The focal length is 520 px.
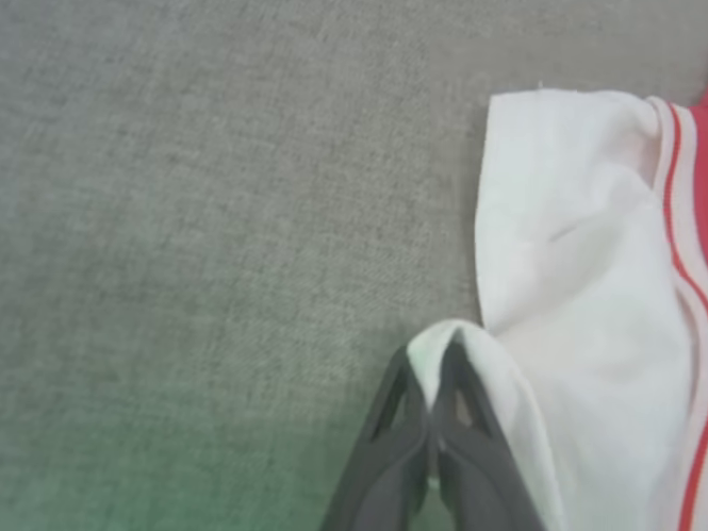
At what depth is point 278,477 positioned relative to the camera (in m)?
0.098

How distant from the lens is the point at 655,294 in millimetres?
114

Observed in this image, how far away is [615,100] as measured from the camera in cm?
13.8

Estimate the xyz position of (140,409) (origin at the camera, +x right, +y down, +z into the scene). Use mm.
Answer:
(-37, 25, 99)

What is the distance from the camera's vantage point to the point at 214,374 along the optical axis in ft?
0.337

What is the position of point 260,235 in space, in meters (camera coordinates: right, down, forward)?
(-0.019, -0.006, 0.115)

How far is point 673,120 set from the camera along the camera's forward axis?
14.4 cm

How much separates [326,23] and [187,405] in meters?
0.103

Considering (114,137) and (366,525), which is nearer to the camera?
(366,525)

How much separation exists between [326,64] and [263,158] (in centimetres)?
3.4

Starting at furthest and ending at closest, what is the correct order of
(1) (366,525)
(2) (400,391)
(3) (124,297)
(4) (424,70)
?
1. (4) (424,70)
2. (3) (124,297)
3. (2) (400,391)
4. (1) (366,525)

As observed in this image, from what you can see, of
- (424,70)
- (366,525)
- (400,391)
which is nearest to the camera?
(366,525)

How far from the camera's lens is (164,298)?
0.106 metres

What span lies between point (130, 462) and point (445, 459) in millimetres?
56

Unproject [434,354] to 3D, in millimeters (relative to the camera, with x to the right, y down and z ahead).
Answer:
(13, 15, 85)

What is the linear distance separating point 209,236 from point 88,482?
0.159 feet

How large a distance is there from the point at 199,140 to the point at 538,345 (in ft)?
0.279

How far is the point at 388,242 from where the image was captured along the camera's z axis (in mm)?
119

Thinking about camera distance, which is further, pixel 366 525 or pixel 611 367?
pixel 611 367

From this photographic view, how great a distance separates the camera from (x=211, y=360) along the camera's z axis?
104 mm

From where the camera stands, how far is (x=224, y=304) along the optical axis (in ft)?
0.353

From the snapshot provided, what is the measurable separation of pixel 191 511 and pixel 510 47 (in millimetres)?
146

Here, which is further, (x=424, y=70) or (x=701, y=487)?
(x=424, y=70)
